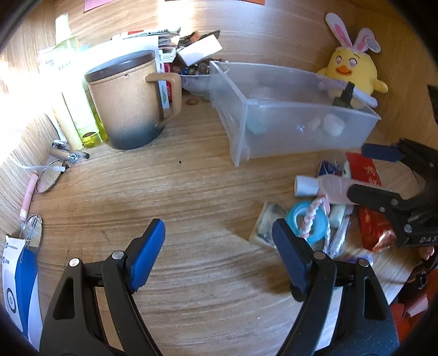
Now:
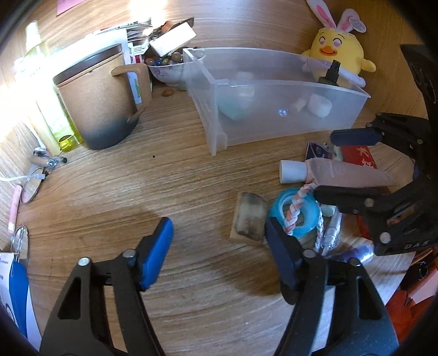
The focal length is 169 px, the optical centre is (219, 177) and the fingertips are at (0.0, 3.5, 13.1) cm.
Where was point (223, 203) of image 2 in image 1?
[244, 210]
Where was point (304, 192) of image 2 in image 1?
[316, 206]
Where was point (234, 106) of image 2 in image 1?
[259, 124]
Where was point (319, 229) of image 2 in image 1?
[326, 238]
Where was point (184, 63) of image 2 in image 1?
[210, 74]
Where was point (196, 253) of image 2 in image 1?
[217, 252]
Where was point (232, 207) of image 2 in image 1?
[252, 214]
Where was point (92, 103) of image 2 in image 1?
[124, 105]
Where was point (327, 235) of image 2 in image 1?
[333, 243]
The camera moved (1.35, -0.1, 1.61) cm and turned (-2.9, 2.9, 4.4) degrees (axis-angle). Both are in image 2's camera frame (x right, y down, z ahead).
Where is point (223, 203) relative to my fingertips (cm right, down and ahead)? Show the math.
Match in image 1: (244, 210)
Lens distortion: small
Corrected for the turn = (244, 210) rotated by (2.9, -2.9, -4.4) degrees = (237, 199)
Parallax in x = 237 - 223 = 14 px
Pixels from centre = 237 - 219 = 18 px
Depth = (focal length * move right - pixels from centre * move ahead) / parallax = (169 * 1.35 - 18 * 1.61) / 14 = (228.15 - 28.98) / 14 = 199.17 / 14 = 14.2 cm
Right of the camera = (x - centre x) * depth / focal length = (223 - 219) * 14.2 / 169 = 0.3 cm
Down from the camera = (y - centre y) * depth / focal length = (203 - 177) * 14.2 / 169 = 2.2 cm
From the fingertips = (right, down, depth) - fingertips = (0.3, 2.2, 14.2) - (0.0, 3.5, 13.1) = (0.3, -1.3, 1.1) cm
If I closed now, would that point be between the fingertips? maybe
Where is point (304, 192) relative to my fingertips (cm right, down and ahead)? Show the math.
Match in image 1: (316, 206)
Lens distortion: too large to triangulate
Estimated depth ≈ 11.6 cm
Right of the camera ≈ 6.5 cm
Down from the camera ≈ 1.2 cm
From the fingertips = (right, down, depth) - fingertips = (6.5, 1.2, 11.6) - (0.0, 3.5, 13.1) = (6.5, -2.3, -1.5) cm
If I closed now, would that point be between the fingertips? no
